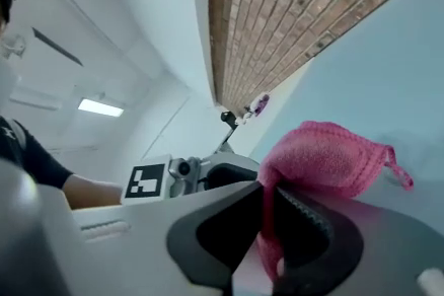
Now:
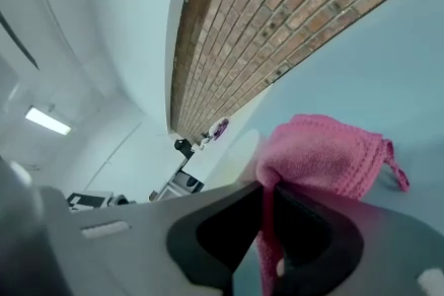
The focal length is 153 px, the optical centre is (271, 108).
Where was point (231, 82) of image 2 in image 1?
[269, 57]
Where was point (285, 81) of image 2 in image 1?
[327, 56]
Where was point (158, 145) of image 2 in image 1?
[206, 117]
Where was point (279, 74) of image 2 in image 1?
[321, 47]
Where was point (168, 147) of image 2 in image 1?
[215, 119]
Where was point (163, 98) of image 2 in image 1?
[205, 76]
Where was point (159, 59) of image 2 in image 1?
[195, 40]
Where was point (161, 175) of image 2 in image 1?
[210, 144]
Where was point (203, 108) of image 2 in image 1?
[244, 83]
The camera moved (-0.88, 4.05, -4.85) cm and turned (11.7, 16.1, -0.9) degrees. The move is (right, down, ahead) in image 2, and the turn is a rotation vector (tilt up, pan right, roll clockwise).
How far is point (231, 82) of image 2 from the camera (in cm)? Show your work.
Same point in image 1: (269, 57)
Lens distortion: small
Corrected for the turn = (269, 57) rotated by (-11.7, -16.1, 0.9) degrees = (226, 88)
Shift in y = 88 - 82 = 6 px, too small to triangulate
Estimated depth ≈ 98.1 cm
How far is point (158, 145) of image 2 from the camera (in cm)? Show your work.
Same point in image 1: (206, 117)
Lens distortion: too large to triangulate
Estimated depth ≈ 281.3 cm
